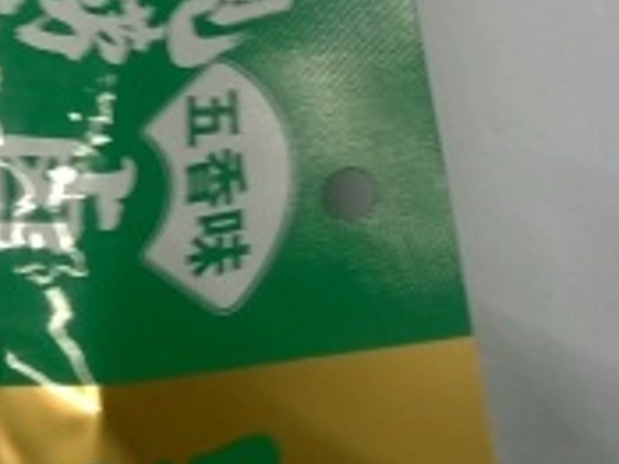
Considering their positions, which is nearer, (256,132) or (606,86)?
(256,132)

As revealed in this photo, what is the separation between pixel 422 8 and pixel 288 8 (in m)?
0.04

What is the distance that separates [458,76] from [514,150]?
0.73 inches

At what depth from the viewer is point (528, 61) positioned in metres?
0.15

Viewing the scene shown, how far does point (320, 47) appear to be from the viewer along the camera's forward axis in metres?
0.12

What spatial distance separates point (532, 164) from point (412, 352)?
56 millimetres

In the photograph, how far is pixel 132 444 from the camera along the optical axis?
108mm

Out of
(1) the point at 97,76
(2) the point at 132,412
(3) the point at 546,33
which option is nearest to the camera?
(2) the point at 132,412

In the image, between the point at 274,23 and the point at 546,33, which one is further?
the point at 546,33

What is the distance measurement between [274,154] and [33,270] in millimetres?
41

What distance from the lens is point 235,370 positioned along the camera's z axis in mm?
107

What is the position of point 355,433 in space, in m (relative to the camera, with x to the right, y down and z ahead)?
(0.006, 0.025, 0.101)

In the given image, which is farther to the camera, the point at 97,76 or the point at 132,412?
the point at 97,76

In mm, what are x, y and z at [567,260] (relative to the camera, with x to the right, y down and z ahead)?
(43, 5, 135)

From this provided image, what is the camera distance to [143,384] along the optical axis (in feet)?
0.36

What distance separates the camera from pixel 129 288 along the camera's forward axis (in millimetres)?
116

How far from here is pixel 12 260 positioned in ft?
0.38

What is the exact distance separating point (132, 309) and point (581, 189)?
81 mm

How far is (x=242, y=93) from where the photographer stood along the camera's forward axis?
0.400 feet

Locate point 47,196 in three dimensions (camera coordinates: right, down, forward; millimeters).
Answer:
(-42, -6, 121)

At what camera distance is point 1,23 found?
130 millimetres

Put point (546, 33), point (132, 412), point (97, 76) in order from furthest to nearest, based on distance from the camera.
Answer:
point (546, 33) > point (97, 76) > point (132, 412)
